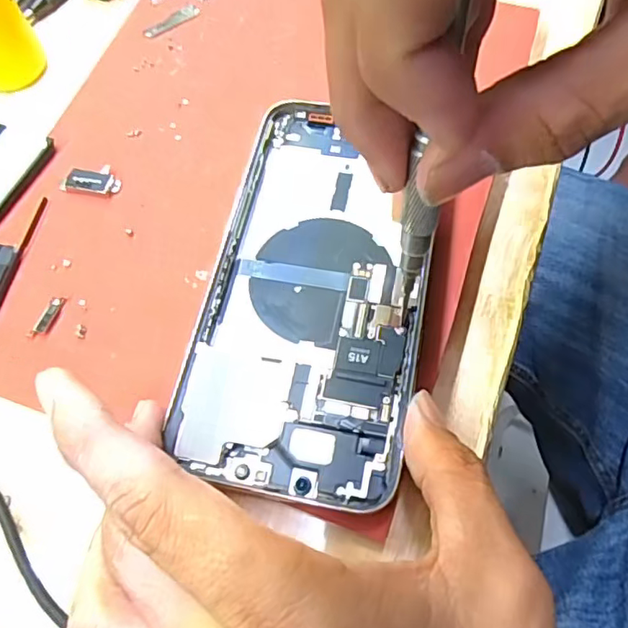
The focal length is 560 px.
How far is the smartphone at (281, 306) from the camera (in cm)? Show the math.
Edge pixels: (322, 103), (232, 487)
Real span across the view: about 14.5 cm
Apparent span = sqrt((322 - 232)^2 + (487 - 103)^2) = 394 px
Depth = focal length * real span / apparent span = 560 * 14.5 / 394 = 20.6 cm
